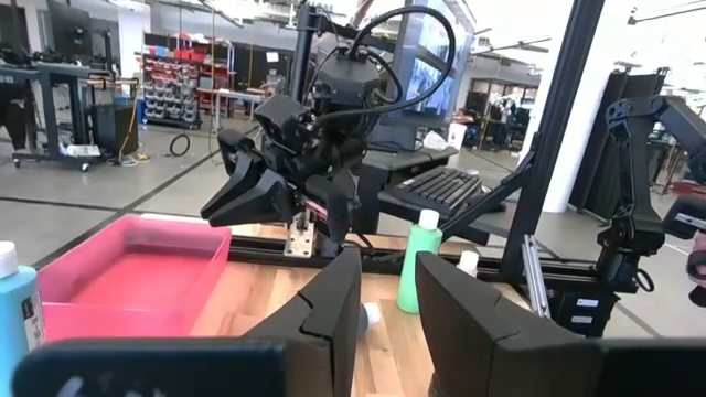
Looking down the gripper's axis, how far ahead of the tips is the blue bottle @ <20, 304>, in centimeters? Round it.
Around 15cm forward.
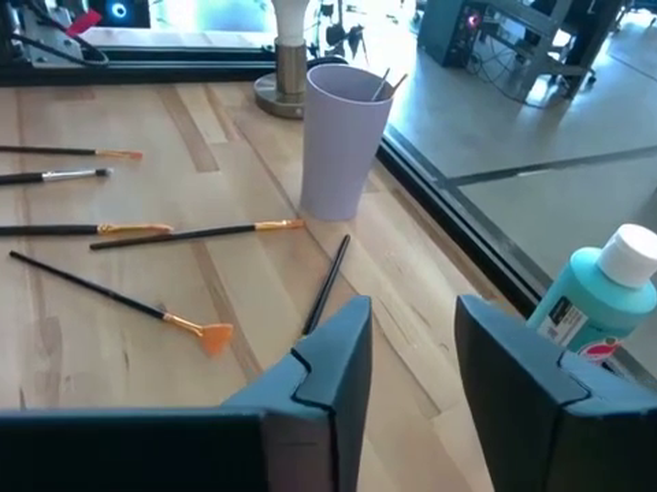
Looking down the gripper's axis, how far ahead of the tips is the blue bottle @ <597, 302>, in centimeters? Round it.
Around 11cm forward.
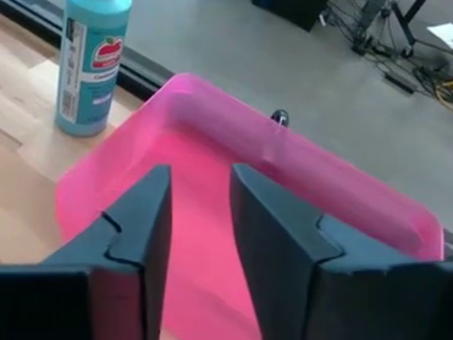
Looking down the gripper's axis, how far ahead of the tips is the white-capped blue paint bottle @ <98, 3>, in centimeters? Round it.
Around 20cm forward.
